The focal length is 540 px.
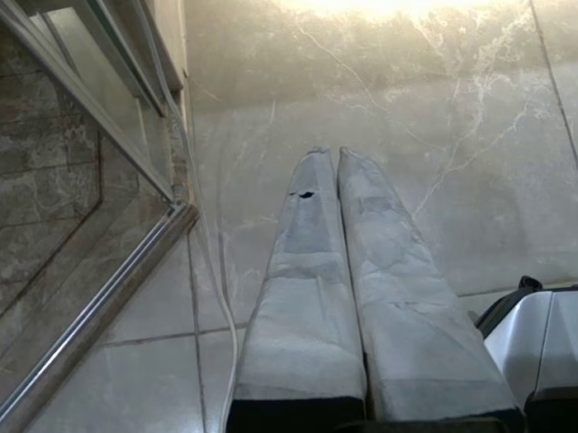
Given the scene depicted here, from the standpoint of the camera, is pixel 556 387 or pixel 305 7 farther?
pixel 305 7

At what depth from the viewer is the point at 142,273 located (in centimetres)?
73.0

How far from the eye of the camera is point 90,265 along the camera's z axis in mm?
719

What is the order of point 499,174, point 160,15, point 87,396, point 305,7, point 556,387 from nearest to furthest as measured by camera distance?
point 556,387 < point 160,15 < point 87,396 < point 499,174 < point 305,7

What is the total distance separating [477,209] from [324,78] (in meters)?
0.307

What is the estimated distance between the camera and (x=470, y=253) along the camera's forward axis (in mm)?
769

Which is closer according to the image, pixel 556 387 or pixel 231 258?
pixel 556 387

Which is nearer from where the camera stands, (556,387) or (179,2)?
(556,387)

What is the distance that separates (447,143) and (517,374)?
0.404 m

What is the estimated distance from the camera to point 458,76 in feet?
2.739

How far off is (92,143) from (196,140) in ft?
0.488

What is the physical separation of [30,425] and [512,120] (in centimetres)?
80.5

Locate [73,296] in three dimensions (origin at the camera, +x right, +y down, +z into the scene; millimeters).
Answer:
(-288, 107, 706)

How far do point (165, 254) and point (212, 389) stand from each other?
19.5 centimetres

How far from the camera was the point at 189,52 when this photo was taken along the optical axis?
848mm

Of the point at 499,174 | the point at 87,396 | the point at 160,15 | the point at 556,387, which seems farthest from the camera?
the point at 499,174

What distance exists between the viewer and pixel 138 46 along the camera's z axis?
629mm

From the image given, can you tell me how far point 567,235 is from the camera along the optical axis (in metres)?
0.775

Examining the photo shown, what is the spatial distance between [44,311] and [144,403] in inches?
7.02

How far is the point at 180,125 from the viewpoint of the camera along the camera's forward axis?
774mm

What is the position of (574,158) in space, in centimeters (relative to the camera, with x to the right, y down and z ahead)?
(42.7, -8.6, 80.3)

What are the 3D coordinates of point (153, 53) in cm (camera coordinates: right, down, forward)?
(-17.2, -20.3, 65.9)

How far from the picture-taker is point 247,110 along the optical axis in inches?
32.41
